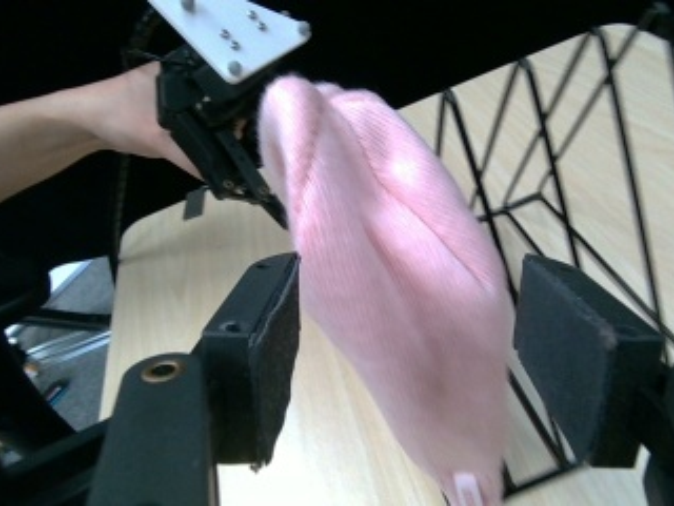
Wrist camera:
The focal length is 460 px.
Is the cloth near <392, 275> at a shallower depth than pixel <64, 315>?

yes

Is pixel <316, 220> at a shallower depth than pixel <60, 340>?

yes

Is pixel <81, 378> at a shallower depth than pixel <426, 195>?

no

